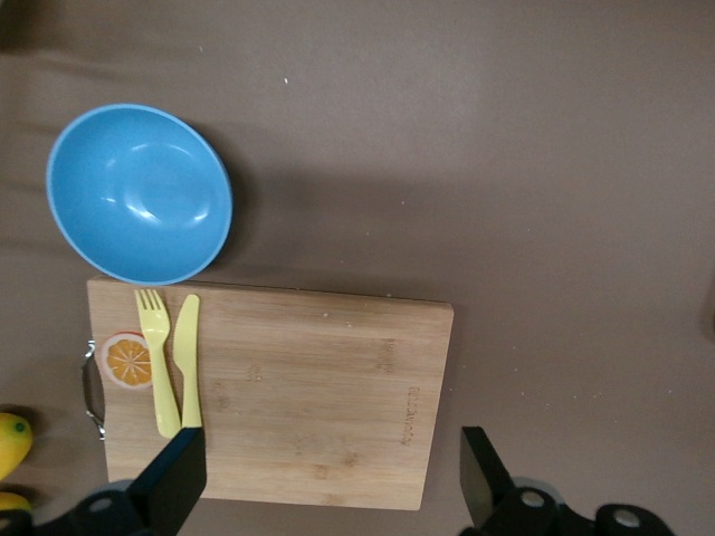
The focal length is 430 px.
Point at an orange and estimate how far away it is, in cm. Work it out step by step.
Location: (125, 362)
Endpoints: (99, 360), (149, 360)
Apparent size = 149 − 99 = 50 px
Real size ≈ 4.6 cm
Depth = focal length × real size / apparent size = 430 × 4.6 / 50 = 39.6 cm
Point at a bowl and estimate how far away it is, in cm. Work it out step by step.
Location: (140, 200)
Endpoints: (79, 253), (198, 135)
Apparent size = √((198 − 79)² + (253 − 135)²) = 168 px
Real size ≈ 13.0 cm
Depth = focal length × real size / apparent size = 430 × 13.0 / 168 = 33.3 cm
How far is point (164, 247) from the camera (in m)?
0.360
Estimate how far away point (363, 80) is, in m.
0.346
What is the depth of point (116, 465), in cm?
43.8
